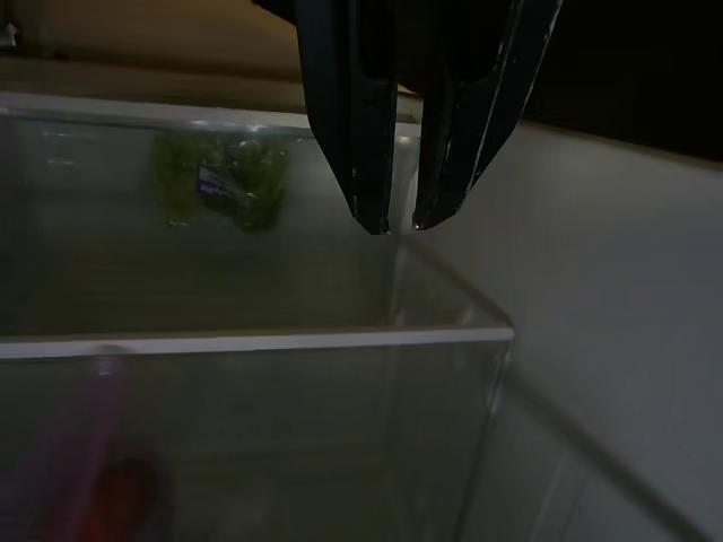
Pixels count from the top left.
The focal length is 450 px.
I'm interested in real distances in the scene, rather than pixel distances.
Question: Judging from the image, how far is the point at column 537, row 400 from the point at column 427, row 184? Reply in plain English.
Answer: Measured point to point, the point at column 537, row 400 and the point at column 427, row 184 are 0.24 m apart.

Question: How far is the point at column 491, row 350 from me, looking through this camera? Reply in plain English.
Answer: The depth of the point at column 491, row 350 is 0.32 m.

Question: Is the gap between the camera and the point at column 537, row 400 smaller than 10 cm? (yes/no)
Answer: No

